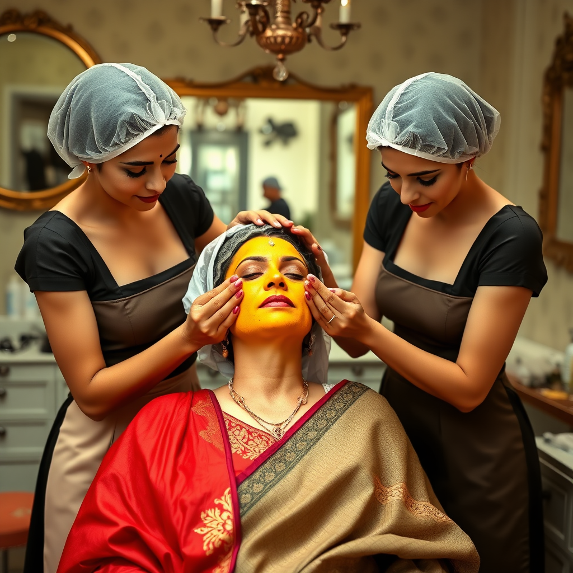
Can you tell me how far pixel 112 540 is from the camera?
127 cm

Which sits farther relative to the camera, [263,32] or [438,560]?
[263,32]

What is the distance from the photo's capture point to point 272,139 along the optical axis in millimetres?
3270

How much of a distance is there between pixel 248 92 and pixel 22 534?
2232 millimetres

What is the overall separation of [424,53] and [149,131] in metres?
2.39

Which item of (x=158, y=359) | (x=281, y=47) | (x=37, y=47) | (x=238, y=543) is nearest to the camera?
(x=238, y=543)

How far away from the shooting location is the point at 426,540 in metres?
1.31

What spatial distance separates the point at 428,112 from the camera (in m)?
1.39

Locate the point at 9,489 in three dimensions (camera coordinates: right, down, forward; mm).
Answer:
(-1310, 961, 3049)

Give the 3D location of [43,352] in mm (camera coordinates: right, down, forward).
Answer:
(-1146, 311, 3049)

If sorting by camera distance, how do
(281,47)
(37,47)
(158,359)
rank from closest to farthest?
1. (158,359)
2. (281,47)
3. (37,47)

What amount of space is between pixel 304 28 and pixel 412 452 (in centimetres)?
144

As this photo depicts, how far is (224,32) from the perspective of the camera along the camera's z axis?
3.22 metres

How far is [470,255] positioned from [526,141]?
1932mm

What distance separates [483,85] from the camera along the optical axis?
3.40 metres

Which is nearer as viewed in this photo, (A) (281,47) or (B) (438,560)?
(B) (438,560)

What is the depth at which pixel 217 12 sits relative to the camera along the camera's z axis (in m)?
2.04

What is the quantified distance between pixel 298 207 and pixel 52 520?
2.09 m

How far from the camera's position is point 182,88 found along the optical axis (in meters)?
3.25

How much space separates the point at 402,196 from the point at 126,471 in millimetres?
854

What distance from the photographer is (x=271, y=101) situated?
329 centimetres

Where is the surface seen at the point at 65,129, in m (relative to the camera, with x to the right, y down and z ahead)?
(-0.50, -0.36, 1.47)
